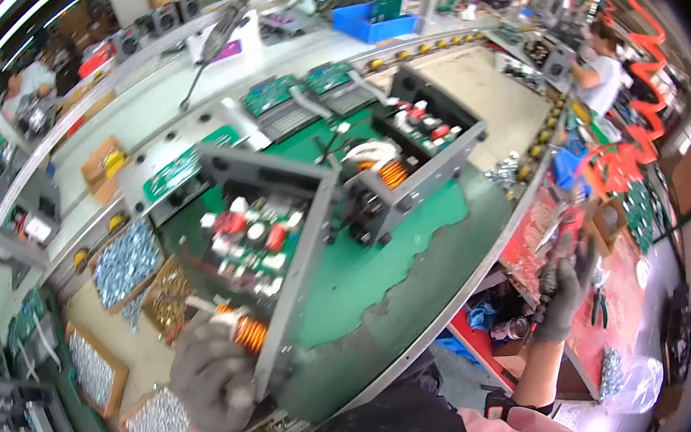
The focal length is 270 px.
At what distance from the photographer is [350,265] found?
0.427 meters

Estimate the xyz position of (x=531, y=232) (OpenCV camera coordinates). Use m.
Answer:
(0.437, 0.033, 0.512)

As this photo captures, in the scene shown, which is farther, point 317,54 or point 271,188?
point 317,54

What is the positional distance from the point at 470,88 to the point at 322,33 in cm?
59.2

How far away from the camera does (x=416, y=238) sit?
0.447 metres

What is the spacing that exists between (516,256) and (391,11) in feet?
3.381

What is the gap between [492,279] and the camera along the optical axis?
523 millimetres

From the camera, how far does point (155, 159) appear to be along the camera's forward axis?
41.2 centimetres

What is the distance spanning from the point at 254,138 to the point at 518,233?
595 mm

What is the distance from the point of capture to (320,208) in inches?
11.71

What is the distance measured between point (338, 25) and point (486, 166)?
2.321ft

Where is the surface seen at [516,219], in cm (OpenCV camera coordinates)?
(38.5, 0.2, 51.1)

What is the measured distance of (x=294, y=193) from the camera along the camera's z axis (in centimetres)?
35.0

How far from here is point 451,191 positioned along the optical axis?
0.521 meters

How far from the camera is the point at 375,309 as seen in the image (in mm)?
394

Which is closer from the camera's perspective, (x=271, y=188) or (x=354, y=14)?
(x=271, y=188)

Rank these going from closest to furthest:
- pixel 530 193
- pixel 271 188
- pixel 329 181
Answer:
pixel 329 181, pixel 271 188, pixel 530 193

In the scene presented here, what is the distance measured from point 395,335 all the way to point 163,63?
115.1cm

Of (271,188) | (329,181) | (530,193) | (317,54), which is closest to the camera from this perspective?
(329,181)

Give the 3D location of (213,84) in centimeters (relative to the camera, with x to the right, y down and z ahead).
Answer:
(-42.8, -44.4, 72.5)

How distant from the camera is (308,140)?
0.545m

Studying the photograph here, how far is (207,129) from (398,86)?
402 millimetres
